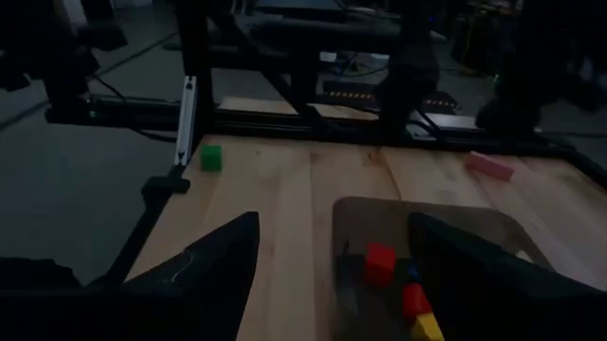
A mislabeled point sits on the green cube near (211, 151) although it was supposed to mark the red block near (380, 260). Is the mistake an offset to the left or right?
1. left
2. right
1

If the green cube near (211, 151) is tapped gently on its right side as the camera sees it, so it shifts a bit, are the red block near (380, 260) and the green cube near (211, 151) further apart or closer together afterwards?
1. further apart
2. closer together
1

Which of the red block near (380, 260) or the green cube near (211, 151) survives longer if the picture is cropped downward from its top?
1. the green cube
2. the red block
2

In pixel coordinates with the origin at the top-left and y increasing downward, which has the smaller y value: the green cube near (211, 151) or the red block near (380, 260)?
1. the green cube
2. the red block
1

